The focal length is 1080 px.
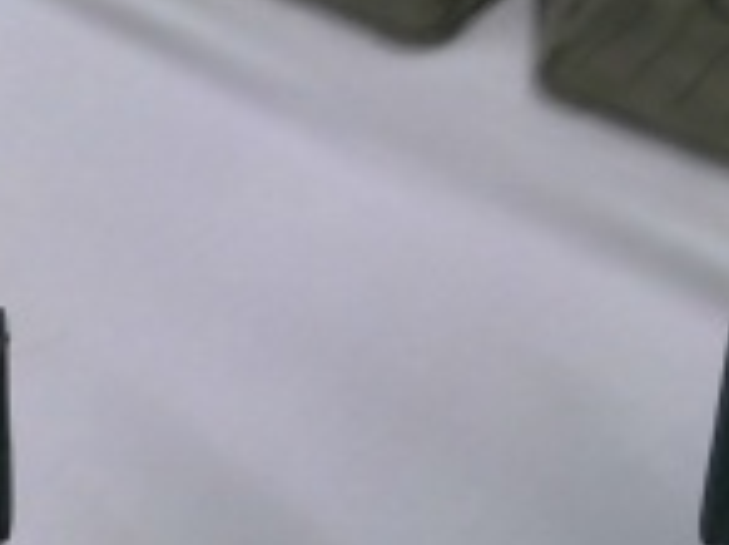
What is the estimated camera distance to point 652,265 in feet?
0.606

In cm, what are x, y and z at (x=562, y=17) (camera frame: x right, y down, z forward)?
(3.5, -4.6, 20.2)

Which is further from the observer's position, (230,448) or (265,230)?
(265,230)

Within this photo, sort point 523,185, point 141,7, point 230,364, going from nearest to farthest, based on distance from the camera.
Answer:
1. point 230,364
2. point 523,185
3. point 141,7

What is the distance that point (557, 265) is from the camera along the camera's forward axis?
186 mm

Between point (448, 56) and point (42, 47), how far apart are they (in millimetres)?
90

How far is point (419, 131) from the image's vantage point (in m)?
0.210

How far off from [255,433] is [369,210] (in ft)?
0.165

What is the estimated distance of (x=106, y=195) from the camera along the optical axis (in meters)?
0.204

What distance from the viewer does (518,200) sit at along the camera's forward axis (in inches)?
7.73

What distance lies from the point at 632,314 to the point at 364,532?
0.188 ft

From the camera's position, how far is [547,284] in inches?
7.20

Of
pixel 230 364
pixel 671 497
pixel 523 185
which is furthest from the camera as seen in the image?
pixel 523 185

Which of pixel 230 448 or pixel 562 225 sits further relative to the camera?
pixel 562 225

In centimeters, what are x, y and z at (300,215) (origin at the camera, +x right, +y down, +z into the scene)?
(-1.2, -1.0, 19.7)

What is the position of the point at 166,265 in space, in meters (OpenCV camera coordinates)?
(-0.036, -0.001, 0.191)

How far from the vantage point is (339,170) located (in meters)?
0.204

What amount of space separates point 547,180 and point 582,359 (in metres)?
0.040

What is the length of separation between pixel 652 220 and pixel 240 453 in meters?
0.082

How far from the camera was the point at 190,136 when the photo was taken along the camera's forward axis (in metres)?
0.213

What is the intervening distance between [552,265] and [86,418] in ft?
0.267

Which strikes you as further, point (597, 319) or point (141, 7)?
point (141, 7)

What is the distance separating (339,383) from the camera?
0.172m
